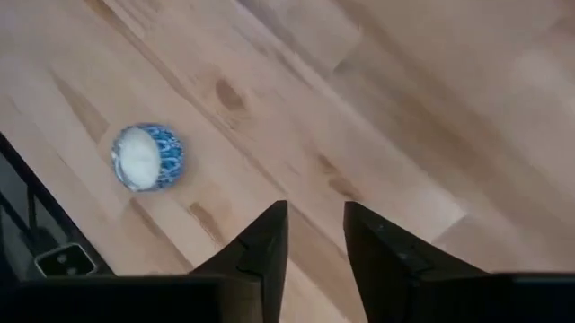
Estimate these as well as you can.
Guess how far the blue patterned candle cup at pixel (x=146, y=147) is from the lens. Give it in cm. Reply in plain English.
Answer: 25.3 cm from the camera.
Tell me if the blue patterned candle cup at pixel (x=146, y=147) would slide into a 10 cm opening without touching the sides. Write 1 for yes and 0 for no.
Answer: 1
Hey, how wide's the blue-patterned wax cup at pixel (x=171, y=149)? Give it in cm. Reply in plain English.
Answer: I'd say 6.7 cm.
